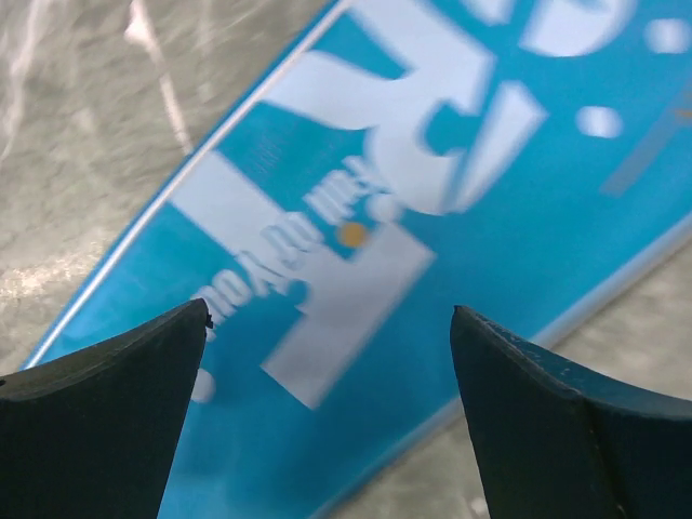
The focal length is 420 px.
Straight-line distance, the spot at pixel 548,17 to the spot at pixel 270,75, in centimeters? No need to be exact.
14 centimeters
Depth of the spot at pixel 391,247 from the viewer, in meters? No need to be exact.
0.19 meters
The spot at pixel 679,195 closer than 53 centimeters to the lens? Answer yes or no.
yes
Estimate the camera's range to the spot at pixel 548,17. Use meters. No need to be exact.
0.20 meters
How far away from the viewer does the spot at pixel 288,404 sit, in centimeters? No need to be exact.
18 centimeters
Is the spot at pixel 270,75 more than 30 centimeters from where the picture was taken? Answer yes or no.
no
